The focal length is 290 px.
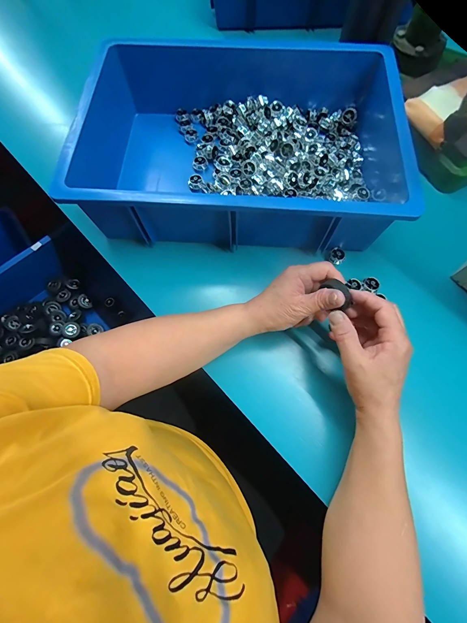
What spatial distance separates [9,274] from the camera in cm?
62.5

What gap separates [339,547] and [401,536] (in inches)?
2.32

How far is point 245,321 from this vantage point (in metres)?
0.342

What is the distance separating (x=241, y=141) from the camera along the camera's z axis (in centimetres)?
47.8

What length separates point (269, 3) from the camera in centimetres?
61.1

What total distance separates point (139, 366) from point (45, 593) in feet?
0.648

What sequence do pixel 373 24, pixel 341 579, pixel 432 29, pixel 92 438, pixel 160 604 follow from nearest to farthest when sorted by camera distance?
pixel 160 604 → pixel 92 438 → pixel 341 579 → pixel 373 24 → pixel 432 29

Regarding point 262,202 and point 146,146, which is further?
point 146,146

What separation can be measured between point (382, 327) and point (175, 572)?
27.6 cm

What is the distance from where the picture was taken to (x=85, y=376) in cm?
28.4

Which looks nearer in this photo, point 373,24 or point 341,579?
point 341,579

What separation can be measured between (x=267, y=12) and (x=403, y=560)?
0.943 metres

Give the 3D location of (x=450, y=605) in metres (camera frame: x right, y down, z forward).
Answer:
(0.222, 0.301, 0.296)

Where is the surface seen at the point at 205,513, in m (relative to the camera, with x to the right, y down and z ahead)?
(-0.026, 0.184, 0.262)

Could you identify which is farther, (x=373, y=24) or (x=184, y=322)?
(x=373, y=24)

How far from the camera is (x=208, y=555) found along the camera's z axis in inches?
8.78

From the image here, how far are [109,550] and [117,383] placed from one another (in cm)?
16.8

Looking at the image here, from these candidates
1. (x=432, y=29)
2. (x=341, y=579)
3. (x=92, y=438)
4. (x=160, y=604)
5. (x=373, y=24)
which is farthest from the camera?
(x=432, y=29)

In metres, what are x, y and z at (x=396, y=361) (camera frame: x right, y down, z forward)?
(0.162, 0.050, 0.285)

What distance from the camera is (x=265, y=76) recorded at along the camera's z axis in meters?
0.513

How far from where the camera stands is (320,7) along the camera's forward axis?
2.042 ft

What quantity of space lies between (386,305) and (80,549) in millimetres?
320

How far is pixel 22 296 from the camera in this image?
0.677 metres
